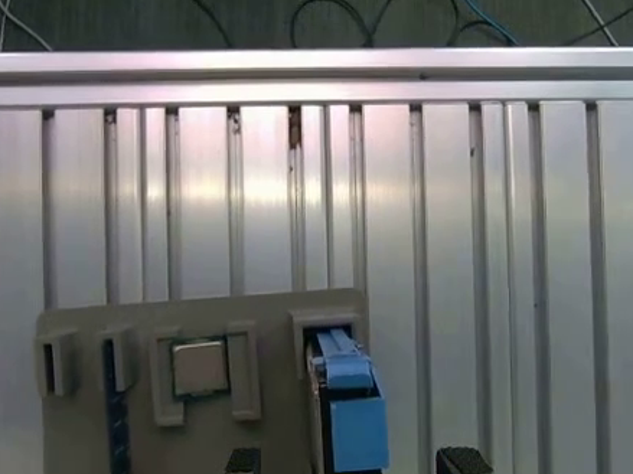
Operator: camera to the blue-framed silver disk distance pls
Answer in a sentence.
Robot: I don't see any blue-framed silver disk in this image.
